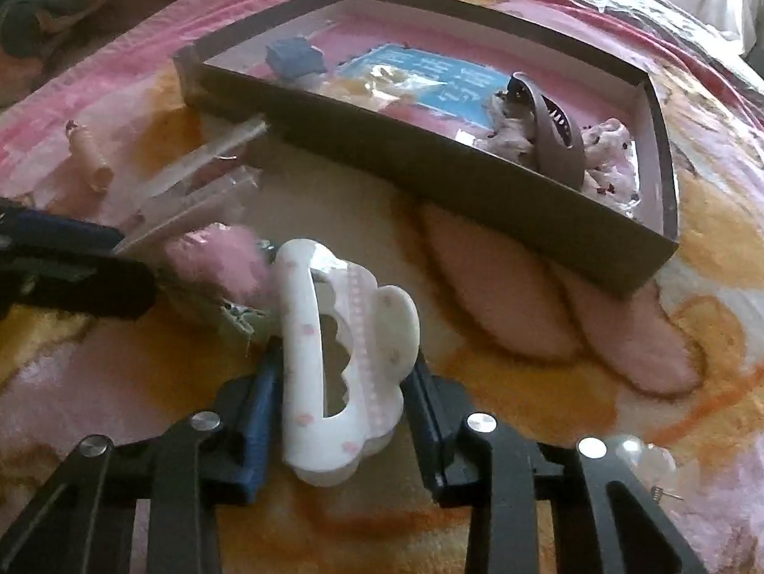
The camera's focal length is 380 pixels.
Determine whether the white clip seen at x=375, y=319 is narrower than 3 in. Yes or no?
Yes.
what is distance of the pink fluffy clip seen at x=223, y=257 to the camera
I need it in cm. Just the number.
11.6
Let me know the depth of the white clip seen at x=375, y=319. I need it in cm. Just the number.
10.9
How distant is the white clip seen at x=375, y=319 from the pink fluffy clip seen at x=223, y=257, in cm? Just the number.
5.0
